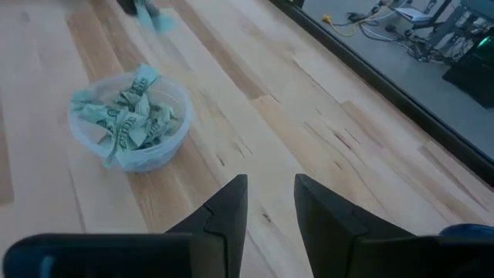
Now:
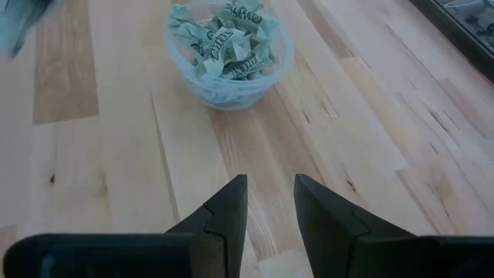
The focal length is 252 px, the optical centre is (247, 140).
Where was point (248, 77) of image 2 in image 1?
[156, 141]
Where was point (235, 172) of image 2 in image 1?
[156, 228]
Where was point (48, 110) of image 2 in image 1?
out of view
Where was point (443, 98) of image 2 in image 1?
[345, 118]
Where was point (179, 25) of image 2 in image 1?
[82, 107]
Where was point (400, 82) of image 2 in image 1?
[307, 111]
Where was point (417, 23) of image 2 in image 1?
[319, 54]
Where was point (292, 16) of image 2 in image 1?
[206, 68]
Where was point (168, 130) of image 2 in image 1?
[88, 201]
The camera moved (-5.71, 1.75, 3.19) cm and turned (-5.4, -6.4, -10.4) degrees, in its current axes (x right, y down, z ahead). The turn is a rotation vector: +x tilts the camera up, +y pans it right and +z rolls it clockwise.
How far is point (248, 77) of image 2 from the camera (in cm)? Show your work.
Match in image 1: (156, 141)
Lens distortion: small
Corrected for the turn = (156, 141) rotated by (5.4, 6.4, 10.4) degrees = (189, 104)
Parallax in x = 189 − 248 = -59 px
Pixels from centre = 189 − 247 = -58 px
Depth = (focal length × move right − pixels from centre × move ahead) ÷ parallax = (252 × (-5.71) − (-58) × 3.19) ÷ (-59) = (-1438.92 − (-185.02)) ÷ (-59) = -1253.9 ÷ (-59) = 21.3 cm
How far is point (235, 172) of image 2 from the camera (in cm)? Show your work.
Match in image 1: (156, 228)
Lens distortion: small
Corrected for the turn = (156, 228) rotated by (5.4, 6.4, 10.4) degrees = (177, 185)
Parallax in x = 177 − 235 = -58 px
Pixels from centre = 177 − 247 = -70 px
Depth = (focal length × move right − pixels from centre × move ahead) ÷ parallax = (252 × (-5.71) − (-70) × 3.19) ÷ (-58) = (-1438.92 − (-223.3)) ÷ (-58) = -1215.62 ÷ (-58) = 21.0 cm
